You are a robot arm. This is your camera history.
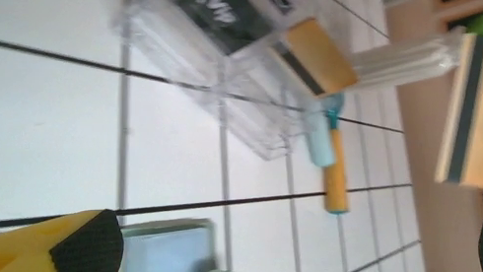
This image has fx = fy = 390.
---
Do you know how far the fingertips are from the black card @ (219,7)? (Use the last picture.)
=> 9.6 inches
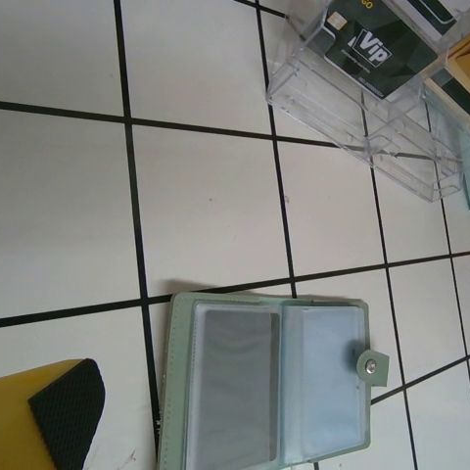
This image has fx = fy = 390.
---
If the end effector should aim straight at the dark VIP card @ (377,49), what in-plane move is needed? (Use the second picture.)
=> Right 2.4 inches, then up 2.8 inches
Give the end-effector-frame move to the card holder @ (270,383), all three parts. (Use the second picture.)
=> Left 0.4 inches, then down 4.3 inches, then forward 4.0 inches
